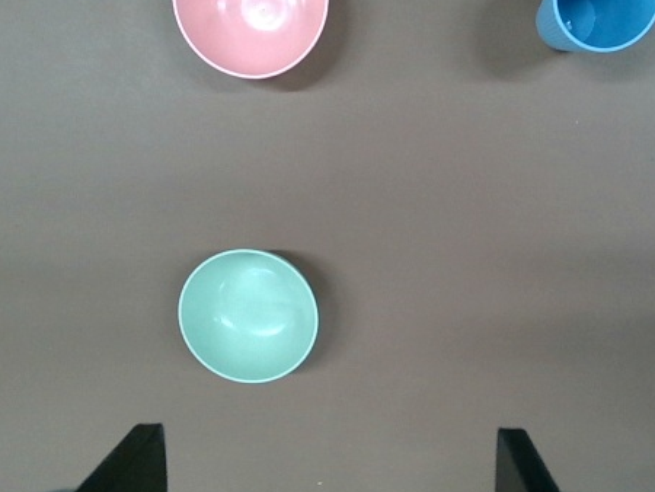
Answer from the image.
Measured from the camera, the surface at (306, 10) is 0.51 meters away.
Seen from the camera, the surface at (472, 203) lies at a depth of 0.55 meters.
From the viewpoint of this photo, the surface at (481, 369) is 0.59 meters away.
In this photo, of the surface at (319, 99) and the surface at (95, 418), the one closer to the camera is the surface at (319, 99).
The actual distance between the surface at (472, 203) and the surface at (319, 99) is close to 0.18 meters.
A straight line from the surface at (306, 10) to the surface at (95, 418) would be 0.49 meters long.
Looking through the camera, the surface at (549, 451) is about 0.60 meters away.
